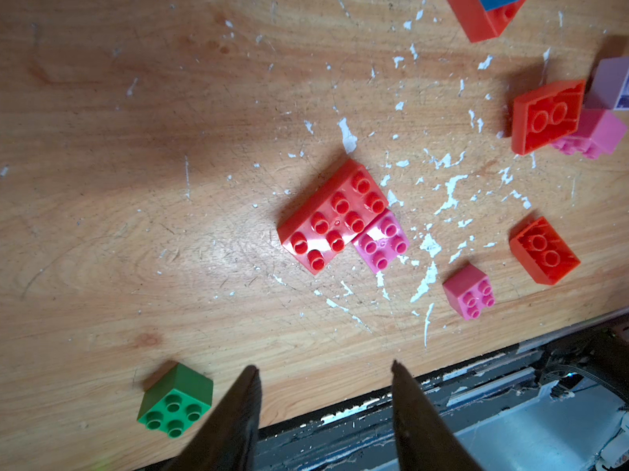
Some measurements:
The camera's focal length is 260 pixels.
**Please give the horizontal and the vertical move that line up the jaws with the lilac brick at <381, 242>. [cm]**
3.9 centimetres right, 0.3 centimetres up.

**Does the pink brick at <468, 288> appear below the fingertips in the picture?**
No.

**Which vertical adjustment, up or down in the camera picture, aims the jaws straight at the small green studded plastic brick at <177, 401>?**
Down.

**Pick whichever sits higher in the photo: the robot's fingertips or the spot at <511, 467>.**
The robot's fingertips.

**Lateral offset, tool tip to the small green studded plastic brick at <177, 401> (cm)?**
9.1 centimetres left.

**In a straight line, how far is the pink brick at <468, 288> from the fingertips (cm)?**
Approx. 17.3 centimetres.

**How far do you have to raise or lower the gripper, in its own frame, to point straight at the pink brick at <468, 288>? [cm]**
5.3 centimetres down.

